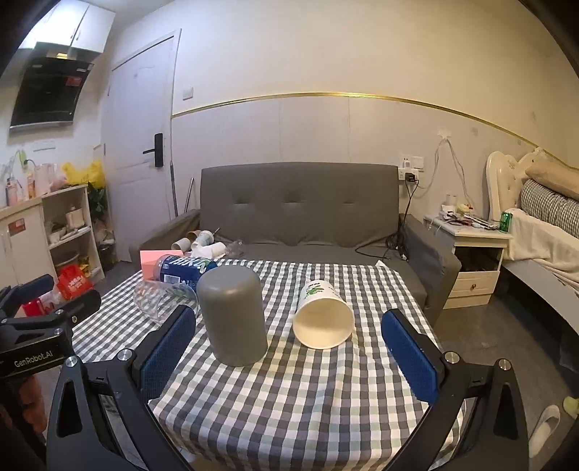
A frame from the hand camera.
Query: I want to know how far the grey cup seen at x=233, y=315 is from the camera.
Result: Somewhere near 20.3 centimetres.
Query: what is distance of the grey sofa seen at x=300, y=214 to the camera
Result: Maybe 120.6 centimetres.
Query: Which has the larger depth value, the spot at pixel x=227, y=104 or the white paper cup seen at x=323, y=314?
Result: It's the spot at pixel x=227, y=104.
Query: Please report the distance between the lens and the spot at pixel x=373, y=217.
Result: The spot at pixel x=373, y=217 sits about 114.2 centimetres away.
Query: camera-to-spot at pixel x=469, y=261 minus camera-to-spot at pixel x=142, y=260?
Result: It's 64.6 centimetres farther away.
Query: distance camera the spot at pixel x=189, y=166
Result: Roughly 135.0 centimetres.
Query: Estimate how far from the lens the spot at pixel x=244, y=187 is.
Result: Its depth is about 124.0 centimetres.
